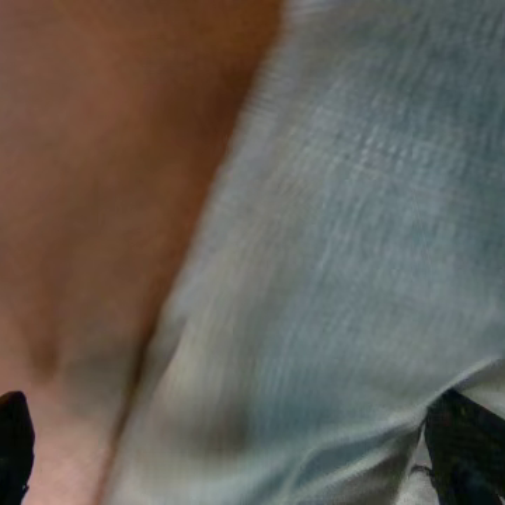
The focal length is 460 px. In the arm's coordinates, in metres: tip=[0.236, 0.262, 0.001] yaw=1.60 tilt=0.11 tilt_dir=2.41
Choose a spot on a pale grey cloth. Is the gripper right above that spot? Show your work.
Pale grey cloth: at (439, 232)
Where the gripper would land: (226, 381)
Gap right in the image ≈ 0.044 m
Gap up in the image ≈ 0.037 m
Image right, in the arm's axes = (cos(yaw), sin(yaw)) = (cos(1.60), sin(1.60)) = (-0.029, 1.000)
Image up, in the arm's axes = (-sin(yaw), cos(yaw)) = (-1.000, -0.029)
Move = gap right × image right + gap up × image up = 0.044 × (-0.029, 1.000) + 0.037 × (-1.000, -0.029) = (-0.038, 0.043) m
Target = tip + move = (0.236, 0.262) + (-0.038, 0.043) = (0.198, 0.305) m
Length of the move = √((-0.038)² + 0.043²) = 0.057 m
Lined up (within 0.02 m)? 0.057 ≥ 0.02, so no
